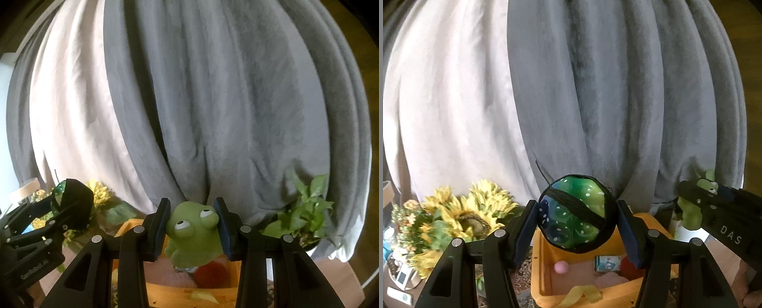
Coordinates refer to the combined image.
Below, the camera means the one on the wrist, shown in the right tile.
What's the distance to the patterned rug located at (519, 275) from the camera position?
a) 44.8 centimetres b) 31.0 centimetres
b

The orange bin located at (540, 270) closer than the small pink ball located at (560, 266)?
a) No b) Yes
b

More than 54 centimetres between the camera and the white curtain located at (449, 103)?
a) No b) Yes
a

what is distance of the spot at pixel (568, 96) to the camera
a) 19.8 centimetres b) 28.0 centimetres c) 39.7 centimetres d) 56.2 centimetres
b

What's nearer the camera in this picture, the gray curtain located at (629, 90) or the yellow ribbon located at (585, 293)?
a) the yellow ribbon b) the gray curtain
a

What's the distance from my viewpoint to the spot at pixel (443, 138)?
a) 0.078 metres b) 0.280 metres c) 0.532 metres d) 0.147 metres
b

